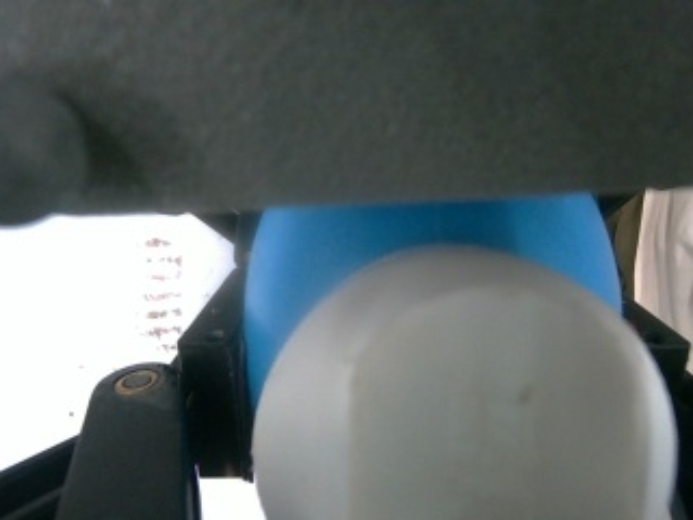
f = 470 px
> Say the depth of the surface at <72, 137>. Roughly is fine. Answer in a sentence.
Relative to the camera, the surface at <72, 137> sits at a depth of 4 cm.
> I need to know which of the surface at <159, 174> and the surface at <217, 332> is farther from the camera. Answer in a sentence.
In terms of distance to the camera, between the surface at <159, 174> and the surface at <217, 332> the larger belongs to the surface at <217, 332>.
> Can you tell how far the surface at <66, 122> is from the camera? Roughly is fine. Tell me briefly.
The depth at the surface at <66, 122> is 4 cm.
